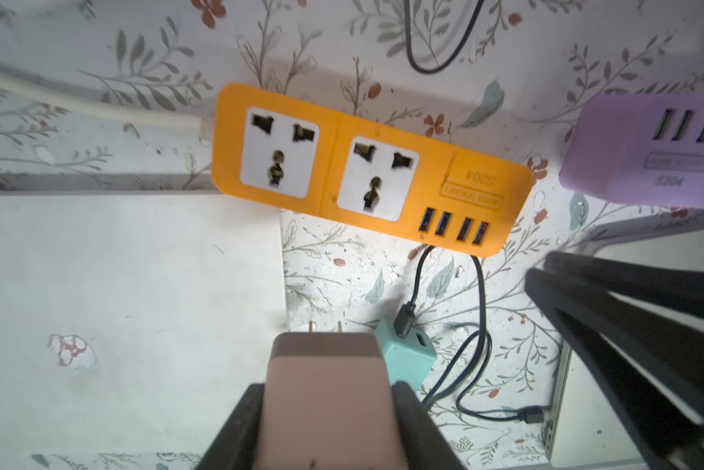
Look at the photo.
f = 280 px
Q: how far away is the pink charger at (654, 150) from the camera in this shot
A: Looks like 0.126 m.
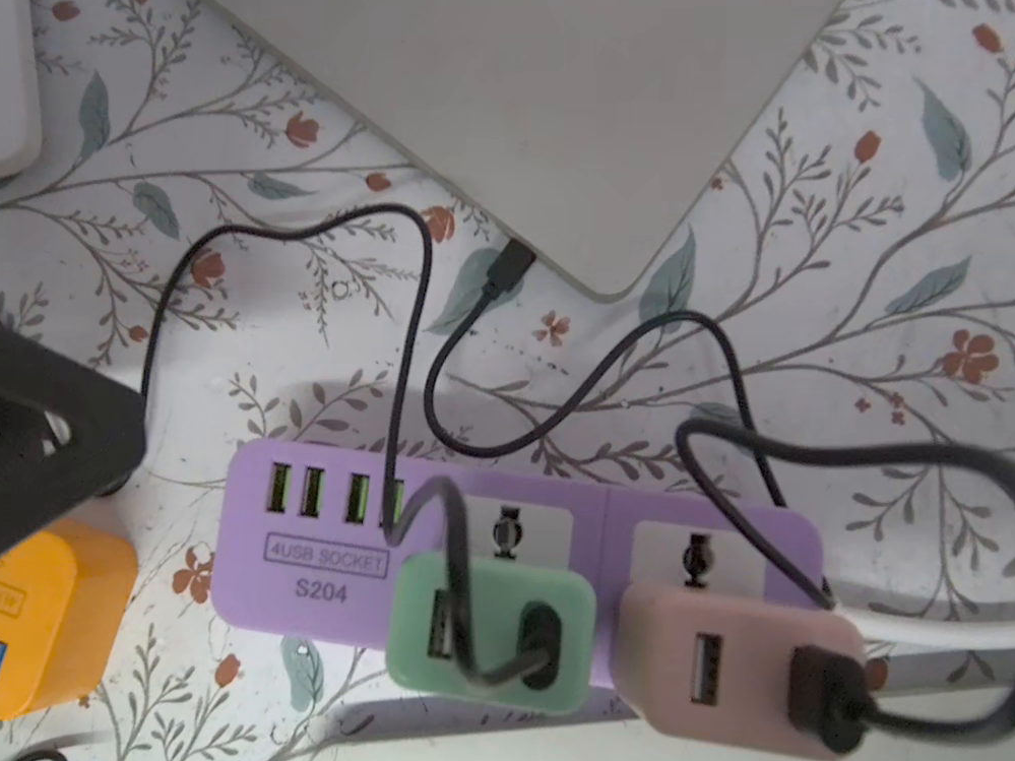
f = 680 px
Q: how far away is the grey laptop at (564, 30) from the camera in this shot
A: Looks like 0.214 m.
